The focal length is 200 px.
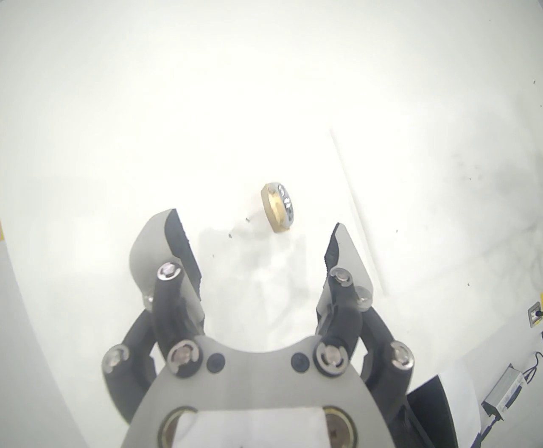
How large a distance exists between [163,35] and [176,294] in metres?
0.28

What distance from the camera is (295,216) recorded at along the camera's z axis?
211 mm

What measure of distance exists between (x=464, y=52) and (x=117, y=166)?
48.6 cm

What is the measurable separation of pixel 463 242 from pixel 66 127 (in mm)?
461

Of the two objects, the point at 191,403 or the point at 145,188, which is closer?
the point at 191,403

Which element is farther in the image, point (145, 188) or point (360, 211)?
point (360, 211)

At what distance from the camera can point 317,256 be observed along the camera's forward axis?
8.33 inches

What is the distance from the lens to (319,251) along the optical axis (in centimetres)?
21.2

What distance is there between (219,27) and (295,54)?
0.09 meters

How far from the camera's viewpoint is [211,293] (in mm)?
196

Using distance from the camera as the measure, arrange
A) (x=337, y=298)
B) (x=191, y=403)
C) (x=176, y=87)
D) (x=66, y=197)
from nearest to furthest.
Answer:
(x=191, y=403), (x=337, y=298), (x=66, y=197), (x=176, y=87)

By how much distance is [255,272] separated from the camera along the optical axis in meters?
0.20

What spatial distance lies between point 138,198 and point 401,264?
287mm

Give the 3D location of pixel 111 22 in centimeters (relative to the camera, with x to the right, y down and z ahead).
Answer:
(-17.1, -22.6, 20.3)

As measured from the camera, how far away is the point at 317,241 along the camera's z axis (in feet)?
0.70

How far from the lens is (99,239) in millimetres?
186

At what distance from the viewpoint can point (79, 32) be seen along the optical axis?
0.647 ft

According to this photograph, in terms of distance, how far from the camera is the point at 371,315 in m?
0.09

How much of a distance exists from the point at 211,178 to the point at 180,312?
155 millimetres

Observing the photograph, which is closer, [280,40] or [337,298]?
[337,298]

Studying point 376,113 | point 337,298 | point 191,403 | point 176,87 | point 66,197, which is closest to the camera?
point 191,403

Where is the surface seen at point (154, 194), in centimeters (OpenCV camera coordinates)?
(-10.6, -2.8, 19.5)

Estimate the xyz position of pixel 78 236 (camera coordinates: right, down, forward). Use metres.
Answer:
(-0.175, 0.012, 0.183)
